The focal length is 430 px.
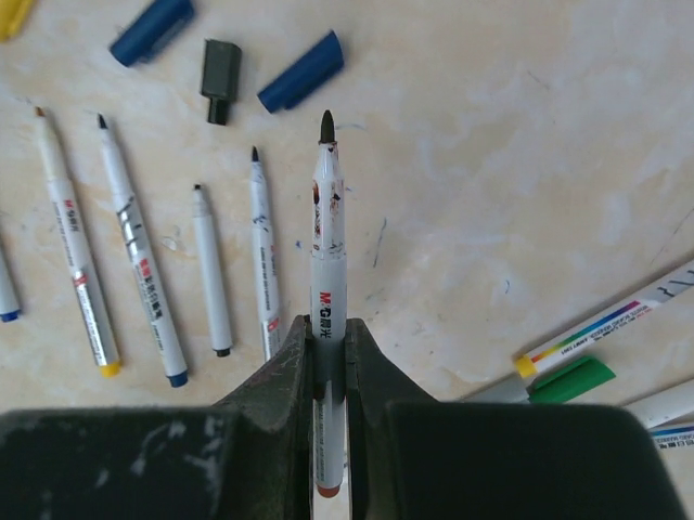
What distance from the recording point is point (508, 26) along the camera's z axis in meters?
0.181

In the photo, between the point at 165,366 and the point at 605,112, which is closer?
the point at 605,112

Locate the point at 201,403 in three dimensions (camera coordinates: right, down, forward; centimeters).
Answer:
(-7.9, 7.6, 22.9)

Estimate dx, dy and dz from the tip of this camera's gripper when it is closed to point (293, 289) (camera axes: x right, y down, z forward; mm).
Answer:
(-23, -7, 63)

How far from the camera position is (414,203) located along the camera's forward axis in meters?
0.200

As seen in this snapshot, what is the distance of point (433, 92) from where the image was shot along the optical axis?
0.188 meters

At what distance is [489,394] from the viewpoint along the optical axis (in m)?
0.217

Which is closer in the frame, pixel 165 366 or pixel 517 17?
pixel 517 17

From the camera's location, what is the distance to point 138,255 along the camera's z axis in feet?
0.658

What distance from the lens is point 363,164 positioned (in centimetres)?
19.6

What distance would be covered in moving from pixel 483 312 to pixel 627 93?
0.384 ft

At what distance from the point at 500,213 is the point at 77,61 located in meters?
0.206

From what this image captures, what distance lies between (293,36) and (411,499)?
0.195m

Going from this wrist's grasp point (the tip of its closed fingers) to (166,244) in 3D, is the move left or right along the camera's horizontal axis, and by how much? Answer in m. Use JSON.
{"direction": "left", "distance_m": 0.085}

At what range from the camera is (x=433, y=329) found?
21.4cm

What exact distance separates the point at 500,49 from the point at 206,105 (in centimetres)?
13.2

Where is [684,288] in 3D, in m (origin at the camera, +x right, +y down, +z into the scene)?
(0.157, 0.012, 0.195)

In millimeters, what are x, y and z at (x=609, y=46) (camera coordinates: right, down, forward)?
(113, -94, 181)

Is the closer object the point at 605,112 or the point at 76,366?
the point at 605,112

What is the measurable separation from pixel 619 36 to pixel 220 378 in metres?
0.247

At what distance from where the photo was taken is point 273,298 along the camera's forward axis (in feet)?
0.673

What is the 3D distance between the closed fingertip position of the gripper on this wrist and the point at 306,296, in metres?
0.065

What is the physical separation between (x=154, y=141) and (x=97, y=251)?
6.3 cm

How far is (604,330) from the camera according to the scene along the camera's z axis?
20.1 cm

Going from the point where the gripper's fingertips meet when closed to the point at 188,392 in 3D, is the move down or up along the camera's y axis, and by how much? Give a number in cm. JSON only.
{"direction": "down", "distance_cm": 4.9}
